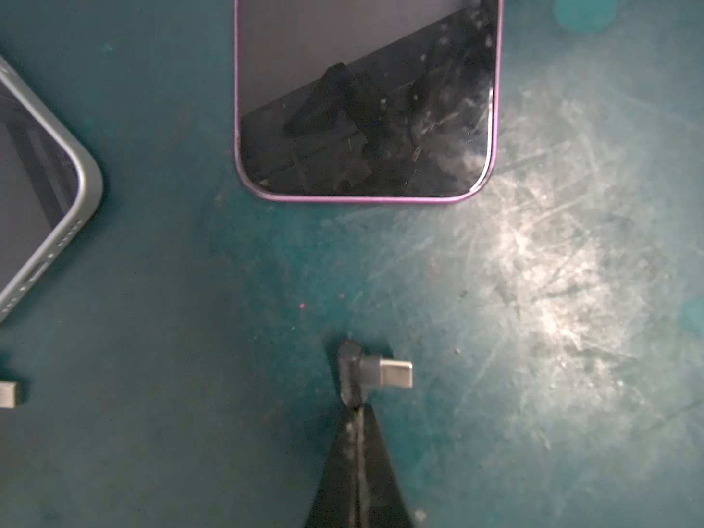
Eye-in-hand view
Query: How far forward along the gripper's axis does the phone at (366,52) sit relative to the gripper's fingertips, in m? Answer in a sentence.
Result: Along where the gripper points, the separation between its tips and the phone at (366,52) is 0.037 m.
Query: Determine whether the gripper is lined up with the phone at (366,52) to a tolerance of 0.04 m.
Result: No
